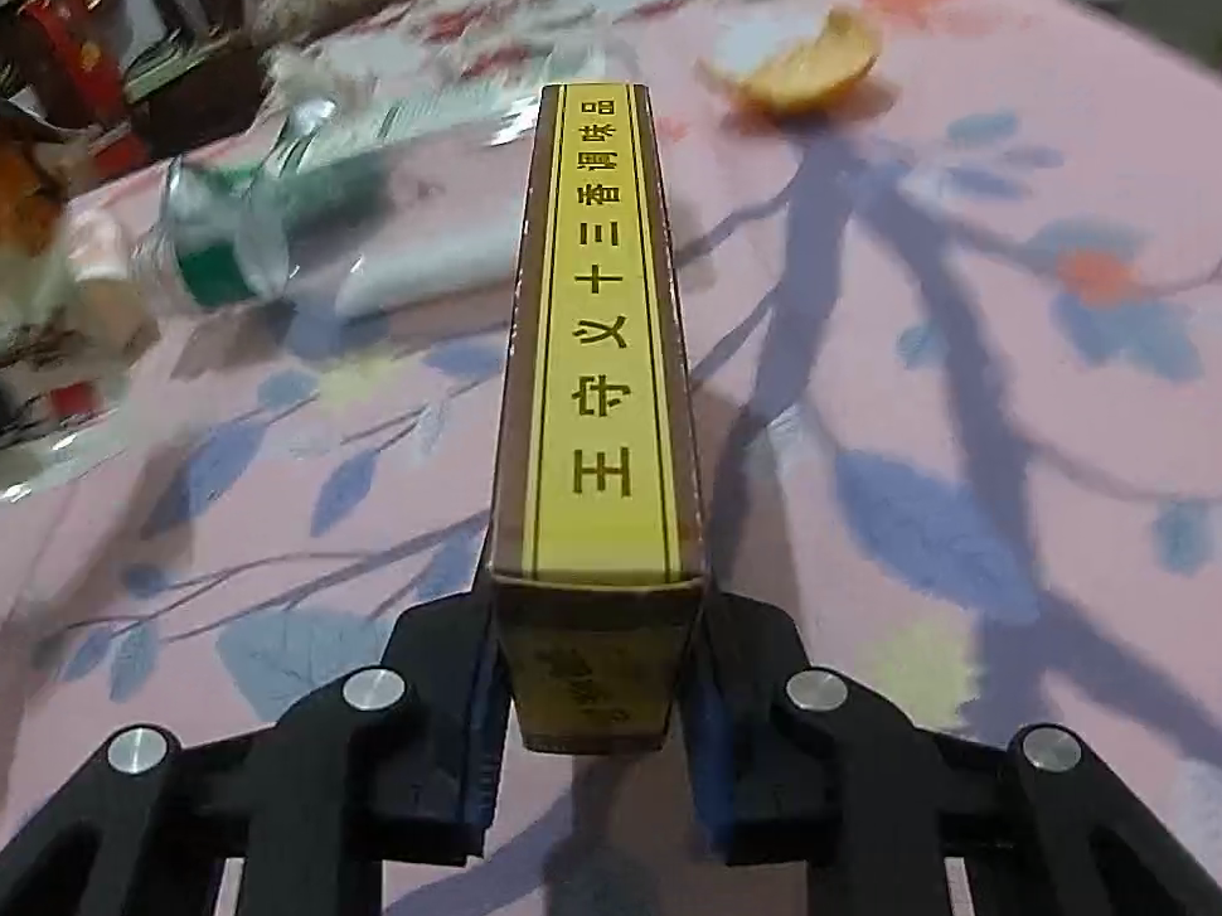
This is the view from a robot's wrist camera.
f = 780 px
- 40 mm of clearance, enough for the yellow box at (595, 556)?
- yes
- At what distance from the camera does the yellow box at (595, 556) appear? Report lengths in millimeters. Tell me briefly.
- Somewhere near 79 mm.
